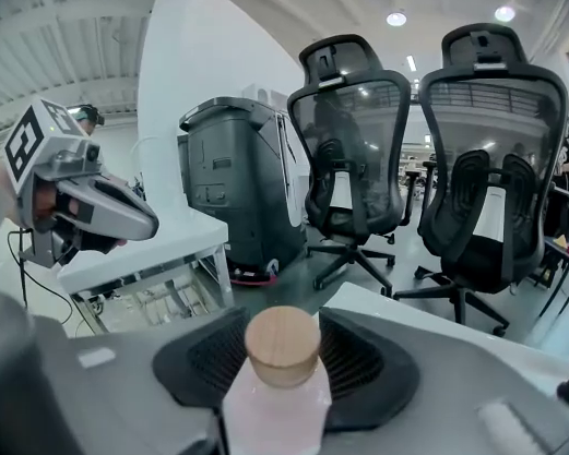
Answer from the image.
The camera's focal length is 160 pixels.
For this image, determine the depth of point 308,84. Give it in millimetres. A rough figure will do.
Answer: 567 mm
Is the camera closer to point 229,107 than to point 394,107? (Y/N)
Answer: N
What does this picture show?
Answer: A gripper holds a pale object with a round wooden-looking top, in a bright room with two black office chairs, a big dark machine and another handheld device on the left.
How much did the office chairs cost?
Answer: The photo can't tell us what the chairs cost.
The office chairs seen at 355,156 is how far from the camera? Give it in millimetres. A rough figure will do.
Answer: 633 mm
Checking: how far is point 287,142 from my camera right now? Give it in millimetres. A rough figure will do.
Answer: 977 mm
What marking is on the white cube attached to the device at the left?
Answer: It has black-and-white square marker patterns on it.
